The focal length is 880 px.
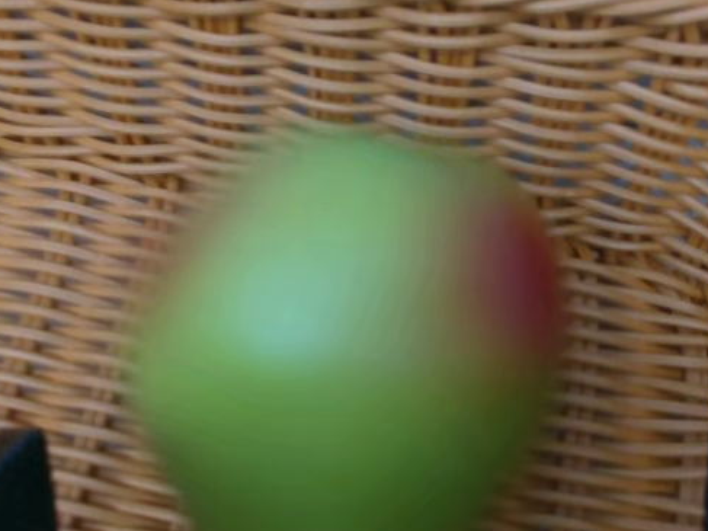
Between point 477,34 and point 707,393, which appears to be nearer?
point 477,34

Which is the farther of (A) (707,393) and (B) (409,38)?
(A) (707,393)

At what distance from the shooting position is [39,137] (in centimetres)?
22.0

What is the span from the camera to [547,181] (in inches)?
8.13

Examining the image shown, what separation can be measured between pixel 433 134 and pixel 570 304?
0.054m

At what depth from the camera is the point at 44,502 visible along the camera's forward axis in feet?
0.385

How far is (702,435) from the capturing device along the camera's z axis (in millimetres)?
204

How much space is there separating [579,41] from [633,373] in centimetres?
8.0

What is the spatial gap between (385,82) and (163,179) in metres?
0.069

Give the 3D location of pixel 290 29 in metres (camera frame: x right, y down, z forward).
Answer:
(-0.013, -0.049, 0.183)

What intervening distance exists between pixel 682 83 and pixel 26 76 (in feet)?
0.476

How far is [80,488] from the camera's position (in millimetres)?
198

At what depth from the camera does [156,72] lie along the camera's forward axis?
198 mm

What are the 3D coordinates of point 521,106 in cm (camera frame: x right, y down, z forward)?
(3.6, -3.4, 19.0)

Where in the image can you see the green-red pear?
(346, 362)

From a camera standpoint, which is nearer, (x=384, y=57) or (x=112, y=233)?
(x=384, y=57)

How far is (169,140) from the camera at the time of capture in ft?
0.708

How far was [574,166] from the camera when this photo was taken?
203 mm
